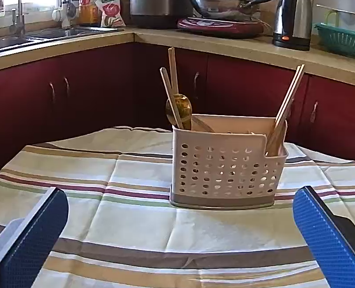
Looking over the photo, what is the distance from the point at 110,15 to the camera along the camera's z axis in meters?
1.21

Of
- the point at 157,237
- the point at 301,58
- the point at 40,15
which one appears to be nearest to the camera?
the point at 157,237

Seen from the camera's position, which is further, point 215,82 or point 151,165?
point 215,82

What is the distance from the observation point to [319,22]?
930 mm

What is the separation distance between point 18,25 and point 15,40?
7.7 centimetres

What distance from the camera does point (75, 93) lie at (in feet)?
3.04

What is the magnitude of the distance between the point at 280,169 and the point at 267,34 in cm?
97.0

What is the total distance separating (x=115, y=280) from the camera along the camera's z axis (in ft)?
1.05

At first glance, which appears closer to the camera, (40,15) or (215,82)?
(215,82)

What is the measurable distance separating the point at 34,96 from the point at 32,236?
83.6cm

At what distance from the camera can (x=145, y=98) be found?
1176 mm

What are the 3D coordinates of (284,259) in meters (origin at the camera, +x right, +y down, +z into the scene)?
(0.154, 0.174, 0.354)

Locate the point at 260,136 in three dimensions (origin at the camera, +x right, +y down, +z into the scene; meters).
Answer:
(0.121, -0.009, 0.385)

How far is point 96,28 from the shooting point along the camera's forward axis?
1.19m

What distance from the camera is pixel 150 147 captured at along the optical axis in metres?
0.64

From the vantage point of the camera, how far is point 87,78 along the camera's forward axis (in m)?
0.95

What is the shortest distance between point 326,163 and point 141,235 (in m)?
0.46

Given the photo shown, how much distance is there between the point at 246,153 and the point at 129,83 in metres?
0.86

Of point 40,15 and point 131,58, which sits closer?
point 131,58

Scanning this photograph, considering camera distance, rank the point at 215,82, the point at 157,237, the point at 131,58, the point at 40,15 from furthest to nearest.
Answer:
the point at 40,15
the point at 131,58
the point at 215,82
the point at 157,237

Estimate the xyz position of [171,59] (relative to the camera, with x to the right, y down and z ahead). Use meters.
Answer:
(-0.009, -0.128, 0.400)

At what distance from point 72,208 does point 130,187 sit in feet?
0.38

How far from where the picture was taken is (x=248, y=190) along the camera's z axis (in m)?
0.44
